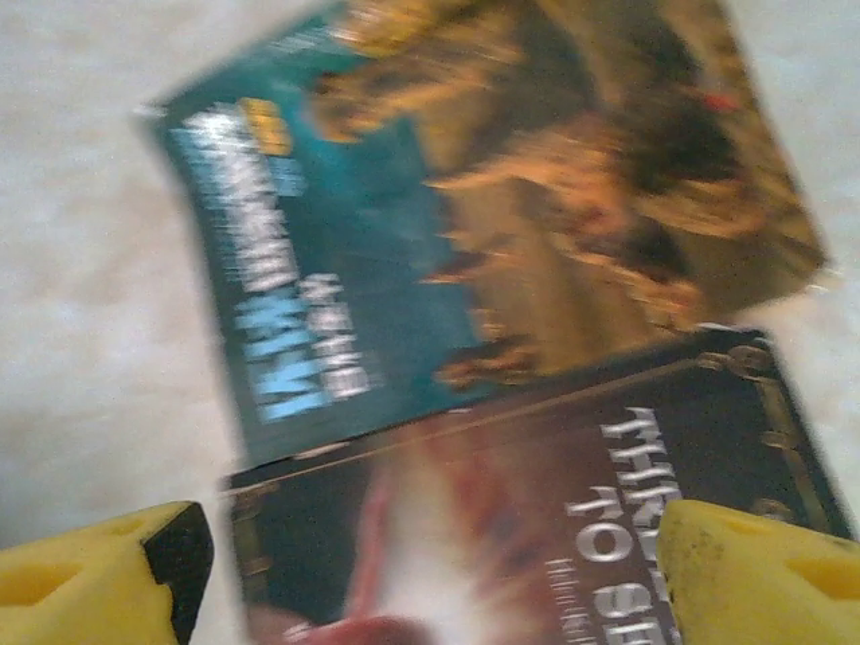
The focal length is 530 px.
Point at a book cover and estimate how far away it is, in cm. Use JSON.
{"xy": [497, 520], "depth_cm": 18.1}
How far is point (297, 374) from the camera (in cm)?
21.2
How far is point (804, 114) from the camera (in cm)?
17.7
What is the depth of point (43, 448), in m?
0.257
